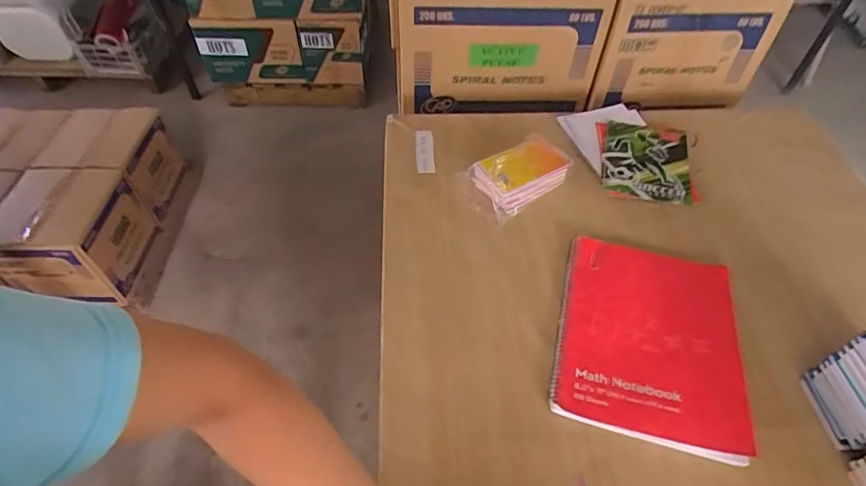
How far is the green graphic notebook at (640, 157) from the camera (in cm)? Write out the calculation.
Opposite edges: (599, 168), (690, 168)
Actual span ≈ 16.0 cm
Span in the image = 690 − 599 = 91 px
Focal length ≈ 490 px
Distance from the camera = focal length × actual span ÷ span in the image = 490 × 16.0 ÷ 91 = 86.2 cm
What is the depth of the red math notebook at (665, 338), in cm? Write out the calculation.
Opposite edges: (576, 238), (749, 463)
Actual span ≈ 35.9 cm
Span in the image = √((749 − 576)² + (463 − 238)²) = 284 px
Distance from the camera = focal length × actual span ÷ span in the image = 490 × 35.9 ÷ 284 = 61.9 cm
